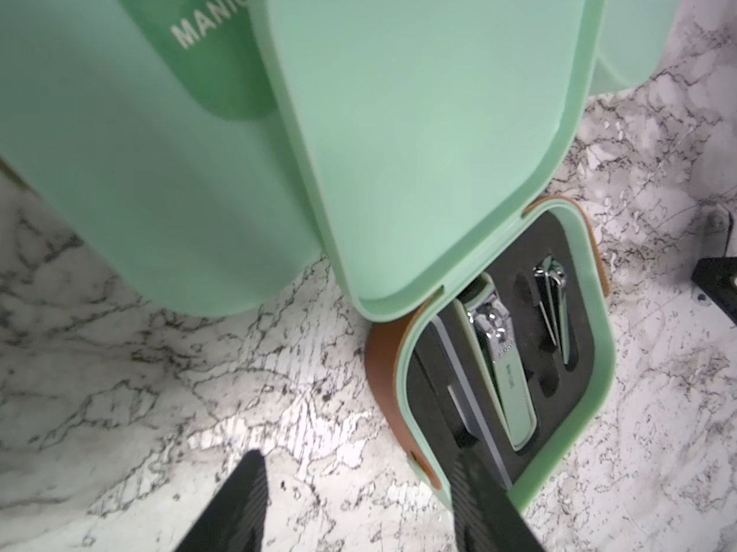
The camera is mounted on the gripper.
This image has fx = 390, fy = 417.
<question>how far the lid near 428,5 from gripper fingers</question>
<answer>Right now, the lid near 428,5 is 10 cm from the gripper tips.</answer>
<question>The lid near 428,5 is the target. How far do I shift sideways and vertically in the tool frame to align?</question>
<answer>In the gripper's frame, pointing the fingers straight at the lid near 428,5 calls for a shift of 1 cm to the right and 9 cm up.</answer>
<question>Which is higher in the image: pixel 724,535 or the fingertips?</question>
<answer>In the image, the fingertips appear higher than pixel 724,535.</answer>
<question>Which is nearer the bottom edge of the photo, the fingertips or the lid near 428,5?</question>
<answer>The fingertips are closer to the bottom edge than the lid near 428,5.</answer>
